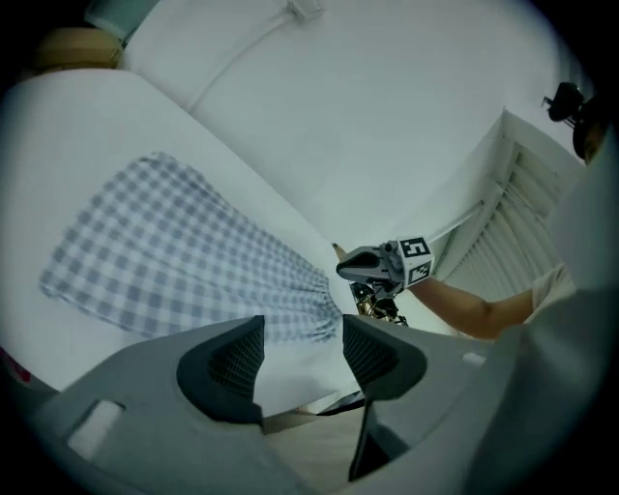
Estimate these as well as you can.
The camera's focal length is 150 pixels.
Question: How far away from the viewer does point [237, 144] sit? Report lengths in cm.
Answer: 44.6

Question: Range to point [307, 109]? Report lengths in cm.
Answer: 40.5

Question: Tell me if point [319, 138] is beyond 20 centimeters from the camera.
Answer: Yes.

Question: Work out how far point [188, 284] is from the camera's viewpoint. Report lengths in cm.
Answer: 13.7

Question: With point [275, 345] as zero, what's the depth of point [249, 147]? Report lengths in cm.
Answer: 27.2

